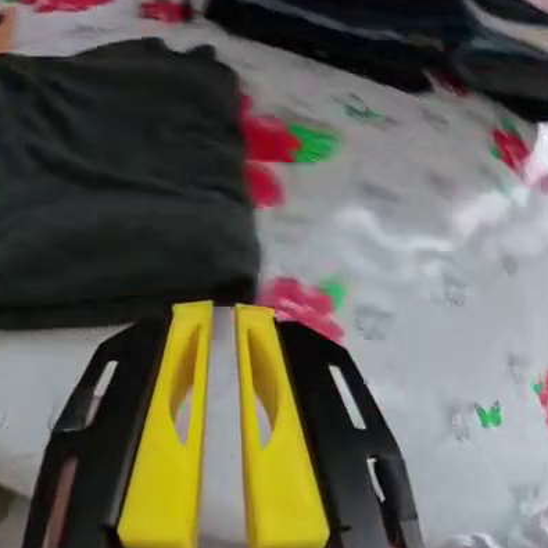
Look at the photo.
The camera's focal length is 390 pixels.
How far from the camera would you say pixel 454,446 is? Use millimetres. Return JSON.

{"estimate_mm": 316}

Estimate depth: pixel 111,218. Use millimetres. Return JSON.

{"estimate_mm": 274}

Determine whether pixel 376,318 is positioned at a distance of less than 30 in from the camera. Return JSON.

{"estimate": true}

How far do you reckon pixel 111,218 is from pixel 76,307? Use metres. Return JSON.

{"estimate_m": 0.072}

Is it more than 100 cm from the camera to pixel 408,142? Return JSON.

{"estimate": false}

